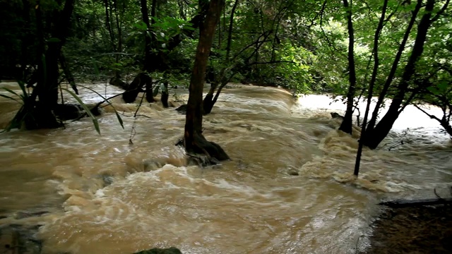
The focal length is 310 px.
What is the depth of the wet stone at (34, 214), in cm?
311.7
